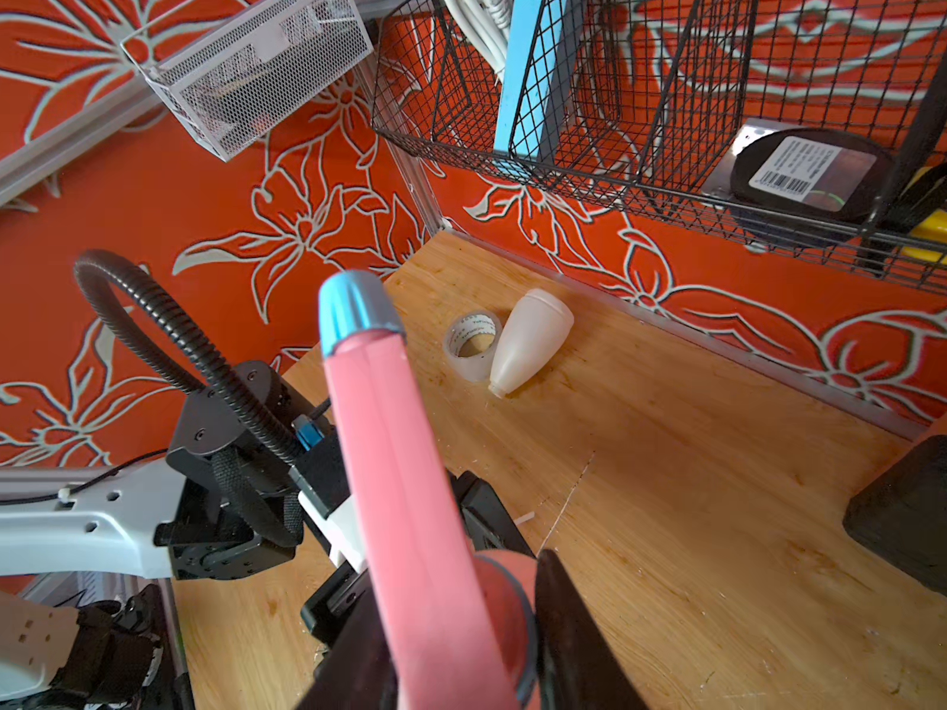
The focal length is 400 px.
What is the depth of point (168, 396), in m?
0.69
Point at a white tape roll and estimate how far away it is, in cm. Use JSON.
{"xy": [477, 323], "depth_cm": 62.3}
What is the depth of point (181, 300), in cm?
65.0
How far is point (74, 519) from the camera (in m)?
0.24
